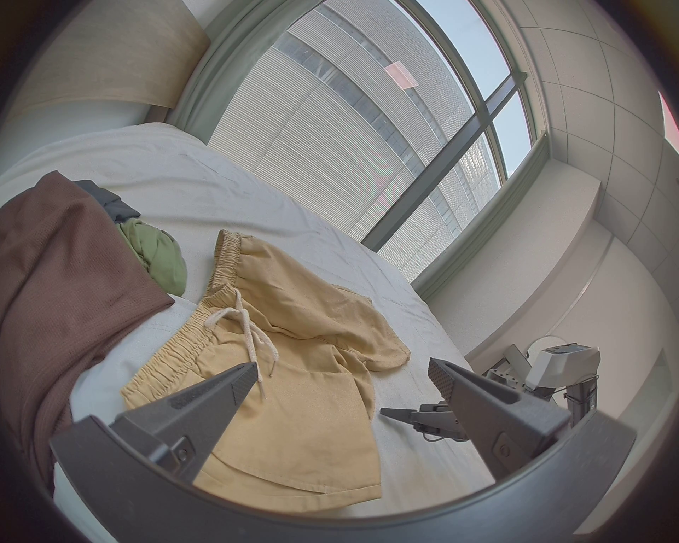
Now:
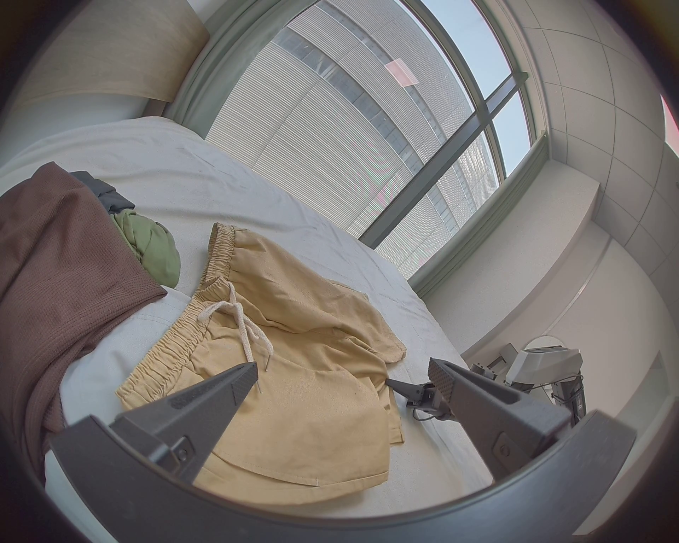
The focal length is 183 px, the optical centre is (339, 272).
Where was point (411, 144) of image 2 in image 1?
[412, 146]
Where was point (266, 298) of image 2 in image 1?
[271, 304]
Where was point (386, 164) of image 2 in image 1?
[387, 167]
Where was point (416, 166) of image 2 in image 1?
[417, 168]
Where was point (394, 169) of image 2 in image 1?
[395, 171]
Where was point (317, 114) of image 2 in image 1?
[318, 118]
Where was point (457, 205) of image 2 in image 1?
[459, 206]
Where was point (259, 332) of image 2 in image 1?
[264, 337]
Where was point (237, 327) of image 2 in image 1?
[242, 332]
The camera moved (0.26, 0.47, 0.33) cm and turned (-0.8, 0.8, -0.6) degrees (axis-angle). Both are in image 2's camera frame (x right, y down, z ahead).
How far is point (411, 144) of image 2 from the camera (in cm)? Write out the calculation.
Same point in image 1: (412, 146)
Lens distortion: too large to triangulate
Depth ≈ 115.3 cm
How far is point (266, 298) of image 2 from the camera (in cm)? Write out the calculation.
Same point in image 1: (271, 304)
Lens distortion: small
With the camera's turn undone = (271, 304) rotated by (0.8, -0.8, 0.6) degrees = (268, 301)
Disparity in y = 301 - 298 = 3 px, too small to triangulate
Depth ≈ 23.5 cm
